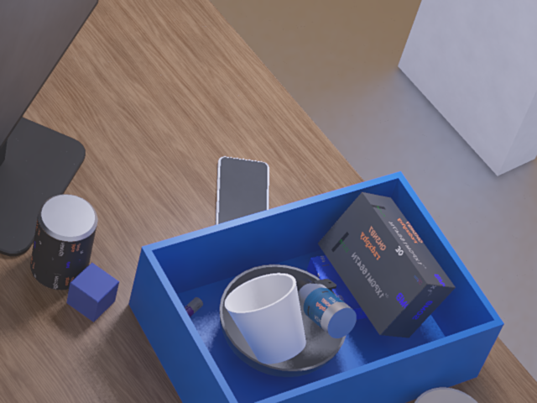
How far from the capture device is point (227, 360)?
2.261 m

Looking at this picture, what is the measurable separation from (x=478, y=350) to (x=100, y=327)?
0.477 metres

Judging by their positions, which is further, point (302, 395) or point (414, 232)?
point (414, 232)

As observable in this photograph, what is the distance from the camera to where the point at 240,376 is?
2.250 m

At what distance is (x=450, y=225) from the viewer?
12.020ft

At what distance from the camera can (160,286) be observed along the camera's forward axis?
2.178 m

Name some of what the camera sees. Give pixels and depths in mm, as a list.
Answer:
- can [62,240]: 2200 mm
- phone [241,188]: 2439 mm

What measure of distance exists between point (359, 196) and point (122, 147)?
355 mm

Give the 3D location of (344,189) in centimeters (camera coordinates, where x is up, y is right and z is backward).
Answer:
(1.6, 9.8, -232.4)

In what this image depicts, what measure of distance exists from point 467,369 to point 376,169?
1.457 metres

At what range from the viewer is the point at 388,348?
91.43 inches

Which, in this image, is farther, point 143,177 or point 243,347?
point 143,177

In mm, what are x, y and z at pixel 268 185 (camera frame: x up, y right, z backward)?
(21, 1, -2462)

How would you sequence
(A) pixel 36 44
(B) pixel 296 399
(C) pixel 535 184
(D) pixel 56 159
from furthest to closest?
(C) pixel 535 184
(D) pixel 56 159
(A) pixel 36 44
(B) pixel 296 399

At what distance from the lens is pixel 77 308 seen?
2264mm

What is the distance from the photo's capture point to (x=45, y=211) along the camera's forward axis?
221.7 centimetres

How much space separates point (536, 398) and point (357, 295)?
272 millimetres

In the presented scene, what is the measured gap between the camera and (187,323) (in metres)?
2.140
